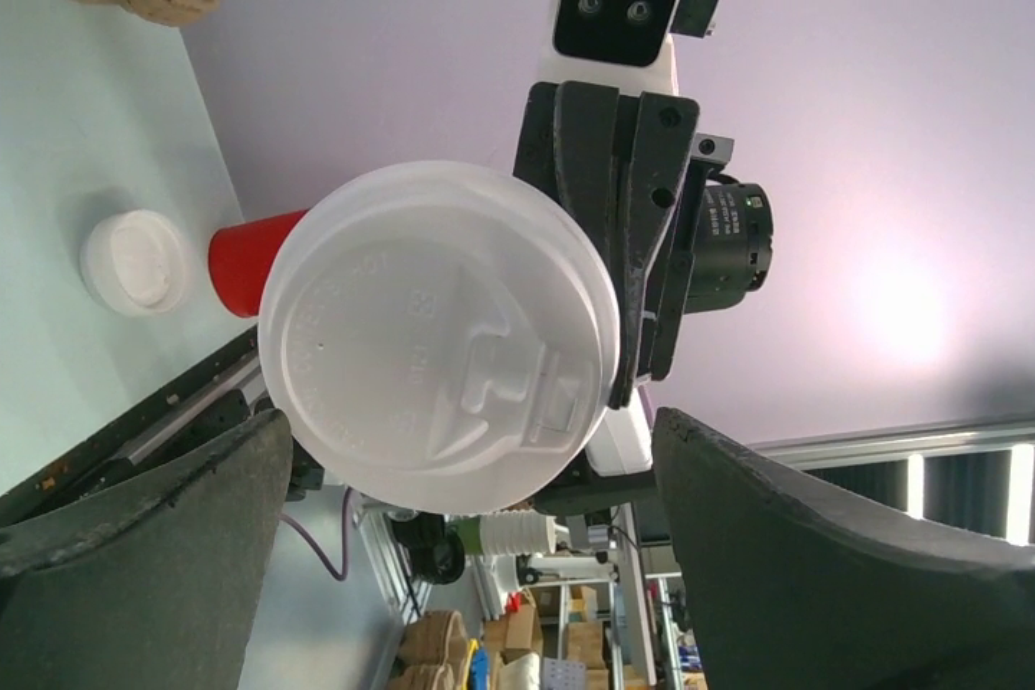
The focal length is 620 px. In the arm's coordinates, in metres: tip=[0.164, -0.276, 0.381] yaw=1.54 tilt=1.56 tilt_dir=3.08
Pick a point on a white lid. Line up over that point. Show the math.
White lid: at (436, 331)
Where the gripper would land: (469, 420)
Error right in the image ≈ -0.023 m
Error up in the image ≈ 0.010 m
Image right, in the arm's axes = (cos(yaw), sin(yaw)) = (cos(1.54), sin(1.54)) = (0.031, 1.000)
Image up, in the arm's axes = (-sin(yaw), cos(yaw)) = (-1.000, 0.031)
Move = error right * image right + error up * image up = -0.023 * (0.031, 1.000) + 0.010 * (-1.000, 0.031) = (-0.011, -0.023) m
New position = tip + move = (0.164, -0.276) + (-0.011, -0.023) = (0.153, -0.299) m
Distance to move = sqrt((-0.011)^2 + (-0.023)^2) = 0.025 m
Lined up before moving (within 0.02 m)? 0.025 >= 0.02, so no
